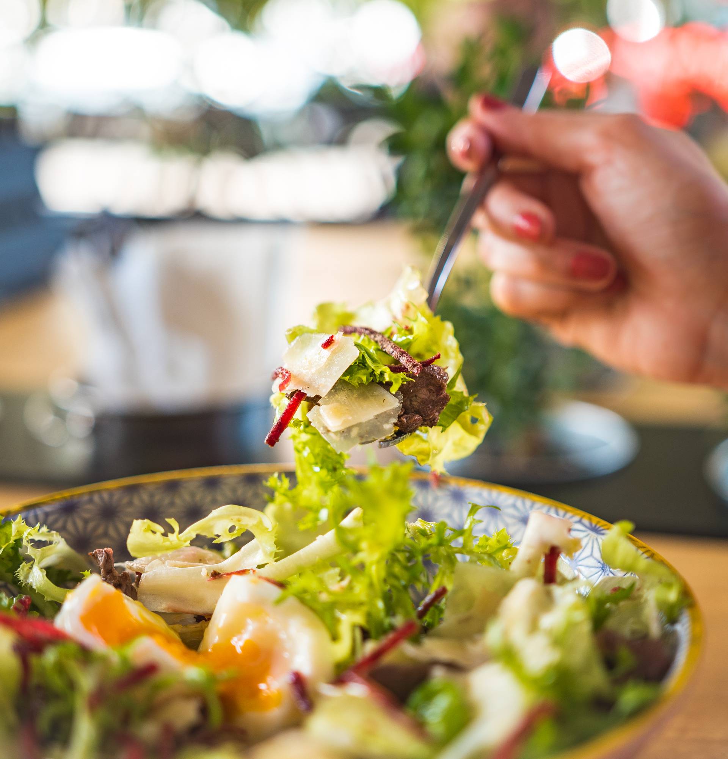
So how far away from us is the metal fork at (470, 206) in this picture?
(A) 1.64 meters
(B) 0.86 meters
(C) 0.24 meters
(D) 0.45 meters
D
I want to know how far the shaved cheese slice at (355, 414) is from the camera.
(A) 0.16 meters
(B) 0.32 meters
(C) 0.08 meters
B
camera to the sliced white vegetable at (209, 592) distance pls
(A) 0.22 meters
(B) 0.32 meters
B
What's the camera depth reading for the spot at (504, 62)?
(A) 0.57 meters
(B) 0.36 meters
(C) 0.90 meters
A
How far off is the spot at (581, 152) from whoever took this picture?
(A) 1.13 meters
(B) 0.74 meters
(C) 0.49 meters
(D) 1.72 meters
C
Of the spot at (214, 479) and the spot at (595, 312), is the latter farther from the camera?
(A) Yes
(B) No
A
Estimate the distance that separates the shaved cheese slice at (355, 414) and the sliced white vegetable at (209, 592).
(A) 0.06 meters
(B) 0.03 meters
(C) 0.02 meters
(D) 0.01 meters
A
